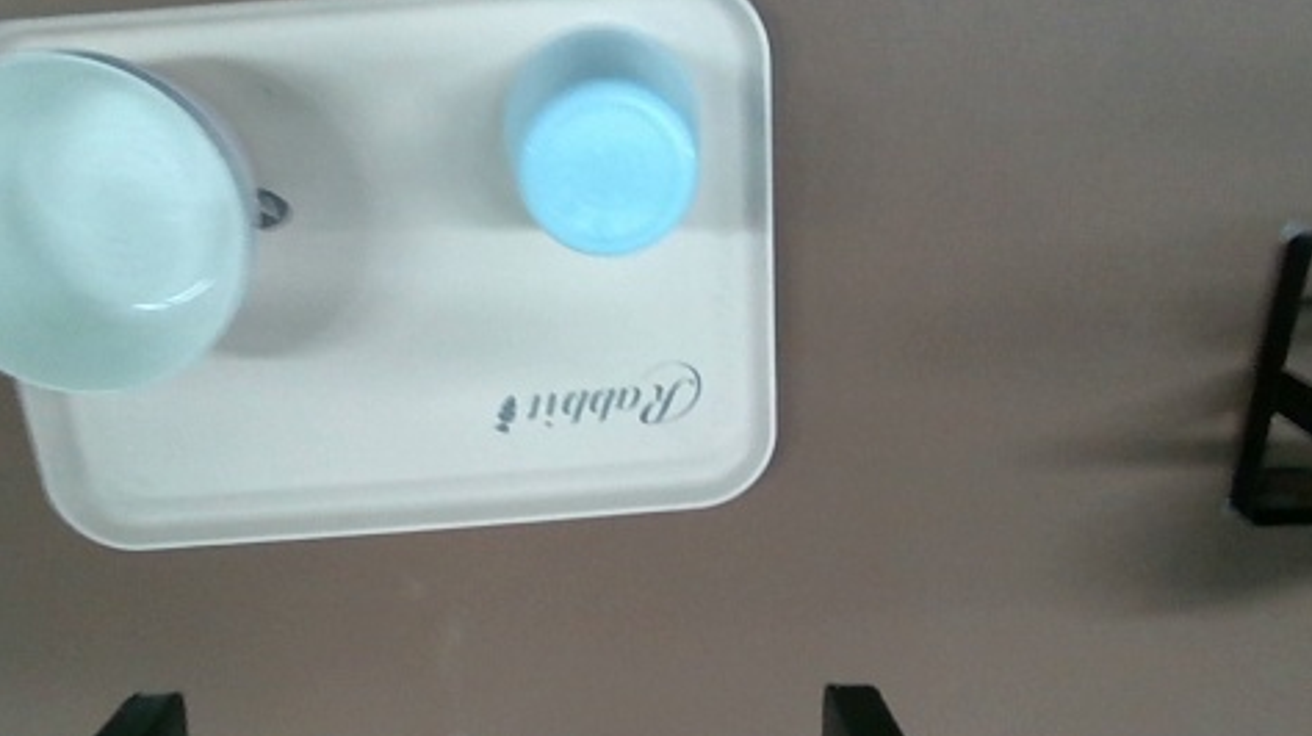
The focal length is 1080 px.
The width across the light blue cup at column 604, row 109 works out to 5.9 centimetres.
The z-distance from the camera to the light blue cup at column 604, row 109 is 32.1 centimetres.
